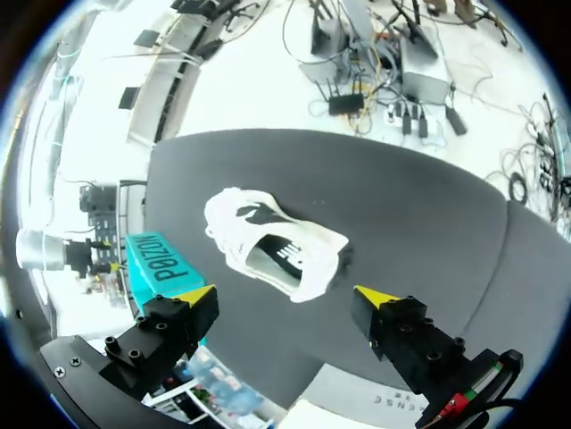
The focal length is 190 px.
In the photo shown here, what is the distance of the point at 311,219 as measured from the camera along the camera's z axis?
301 millimetres

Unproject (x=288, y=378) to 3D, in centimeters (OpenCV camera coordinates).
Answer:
(0.6, 38.4, 33.6)

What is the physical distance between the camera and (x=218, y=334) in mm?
470

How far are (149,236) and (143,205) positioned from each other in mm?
2581

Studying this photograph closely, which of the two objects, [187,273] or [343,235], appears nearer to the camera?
[343,235]

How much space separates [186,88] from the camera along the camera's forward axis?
6.803 feet

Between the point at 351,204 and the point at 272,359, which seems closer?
the point at 351,204

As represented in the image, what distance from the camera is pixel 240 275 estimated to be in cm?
39.4

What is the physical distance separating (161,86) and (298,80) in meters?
2.613

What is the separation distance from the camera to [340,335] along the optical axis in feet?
0.901

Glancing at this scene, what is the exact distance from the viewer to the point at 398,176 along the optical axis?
8.92 inches

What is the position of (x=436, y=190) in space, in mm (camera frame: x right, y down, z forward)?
(208, -39, 197)

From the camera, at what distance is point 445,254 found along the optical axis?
190mm

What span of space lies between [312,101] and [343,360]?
1202 millimetres

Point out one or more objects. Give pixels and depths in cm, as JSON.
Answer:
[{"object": "sneaker", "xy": [273, 242], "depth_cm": 29.4}]

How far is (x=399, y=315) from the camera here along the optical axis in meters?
0.061

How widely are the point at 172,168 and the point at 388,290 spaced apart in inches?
28.11

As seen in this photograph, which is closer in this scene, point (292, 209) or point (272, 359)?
point (292, 209)
